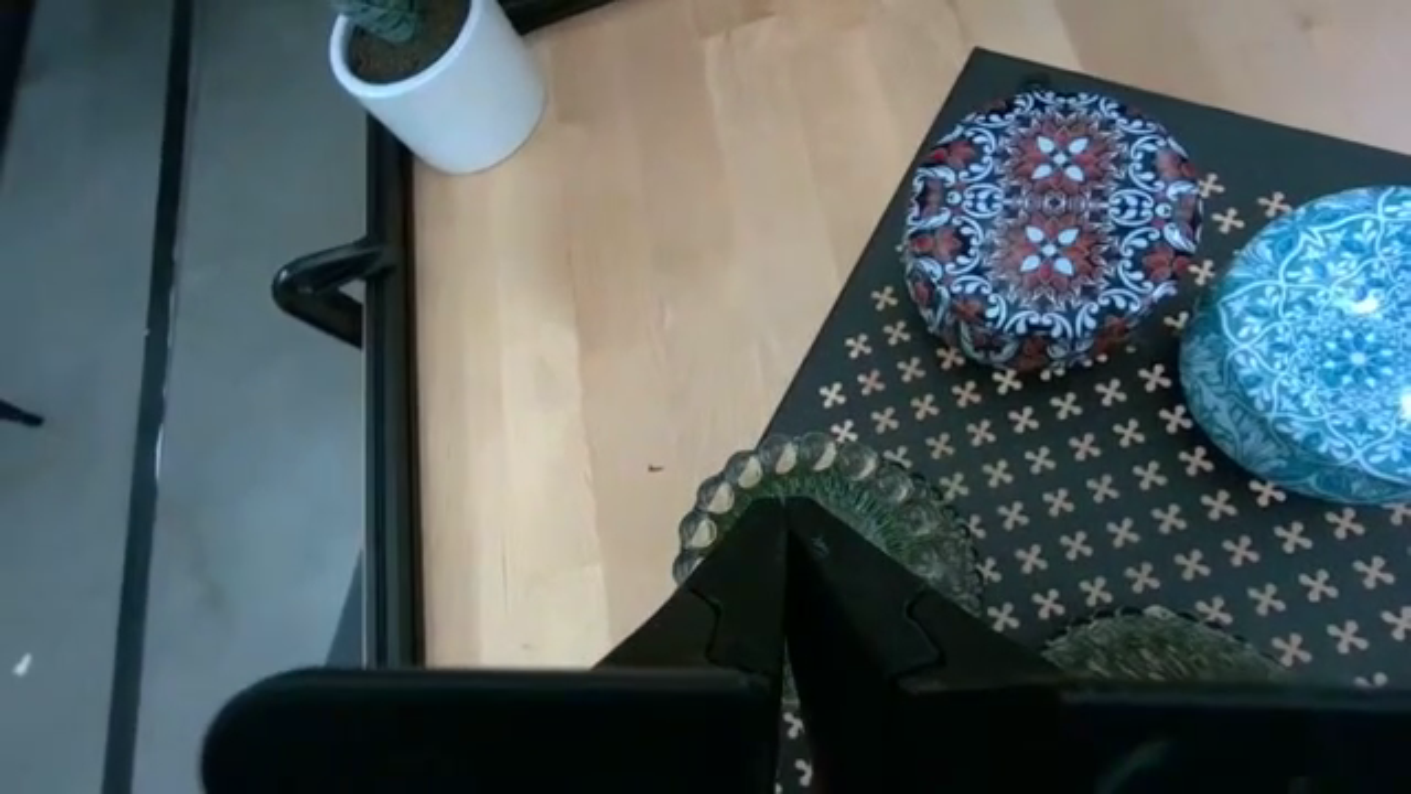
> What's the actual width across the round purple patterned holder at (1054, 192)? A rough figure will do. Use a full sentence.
The round purple patterned holder at (1054, 192) is approximately 0.06 m in width.
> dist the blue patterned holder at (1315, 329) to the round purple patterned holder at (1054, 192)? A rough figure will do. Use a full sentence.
distance from the blue patterned holder at (1315, 329) to the round purple patterned holder at (1054, 192) is roughly 0.06 m
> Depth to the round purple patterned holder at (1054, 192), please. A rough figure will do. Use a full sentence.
In camera coordinates, the round purple patterned holder at (1054, 192) has a depth of 0.16 m.
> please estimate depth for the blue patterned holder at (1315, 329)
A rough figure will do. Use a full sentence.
The distance from the camera to the blue patterned holder at (1315, 329) comes out to 0.14 m.
